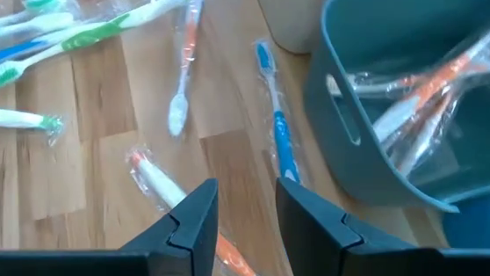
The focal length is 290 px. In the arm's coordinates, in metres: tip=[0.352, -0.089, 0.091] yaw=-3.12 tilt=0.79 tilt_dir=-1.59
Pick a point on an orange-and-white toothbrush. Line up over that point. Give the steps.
Orange-and-white toothbrush: at (234, 258)
Where the gripper would land: (233, 225)
Offset right in the picture ≈ 0.001 m
Offset up in the picture ≈ -0.021 m
Picture right, in the arm's axes = (cos(yaw), sin(yaw)) = (cos(-3.12), sin(-3.12)) = (-1.000, -0.022)
Picture up, in the arm's axes = (-sin(yaw), cos(yaw)) = (0.022, -1.000)
Move = offset right × picture right + offset up × picture up = 0.001 × (-1.000, -0.022) + (-0.021) × (0.022, -1.000) = (-0.001, 0.021) m
New position = tip + move = (0.352, -0.089) + (-0.001, 0.021) = (0.351, -0.068) m
Length of the move = √((-0.001)² + 0.021²) = 0.021 m
Lined up to begin with (within 0.02 m)? 0.021 ≥ 0.02, so no
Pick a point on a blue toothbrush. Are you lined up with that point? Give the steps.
Blue toothbrush: at (278, 125)
Where the gripper would land: (233, 225)
Offset right in the picture ≈ 0.036 m
Offset up in the picture ≈ 0.076 m
Picture right, in the arm's axes = (cos(yaw), sin(yaw)) = (cos(-3.12), sin(-3.12)) = (-1.000, -0.022)
Picture up, in the arm's axes = (-sin(yaw), cos(yaw)) = (0.022, -1.000)
Move = offset right × picture right + offset up × picture up = 0.036 × (-1.000, -0.022) + 0.076 × (0.022, -1.000) = (-0.034, -0.077) m
New position = tip + move = (0.352, -0.089) + (-0.034, -0.077) = (0.318, -0.166) m
Length of the move = √((-0.034)² + (-0.077)²) = 0.084 m
Lined up (within 0.02 m)? 0.084 ≥ 0.02, so no
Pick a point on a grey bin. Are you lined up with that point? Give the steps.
Grey bin: at (394, 95)
Where the gripper would land: (233, 225)
Offset right in the picture ≈ 0.126 m
Offset up in the picture ≈ 0.097 m
Picture right, in the arm's axes = (cos(yaw), sin(yaw)) = (cos(-3.12), sin(-3.12)) = (-1.000, -0.022)
Picture up, in the arm's axes = (-sin(yaw), cos(yaw)) = (0.022, -1.000)
Move = offset right × picture right + offset up × picture up = 0.126 × (-1.000, -0.022) + 0.097 × (0.022, -1.000) = (-0.124, -0.100) m
New position = tip + move = (0.352, -0.089) + (-0.124, -0.100) = (0.228, -0.189) m
Length of the move = √((-0.124)² + (-0.100)²) = 0.159 m
Lined up (within 0.02 m)? 0.159 ≥ 0.02, so no
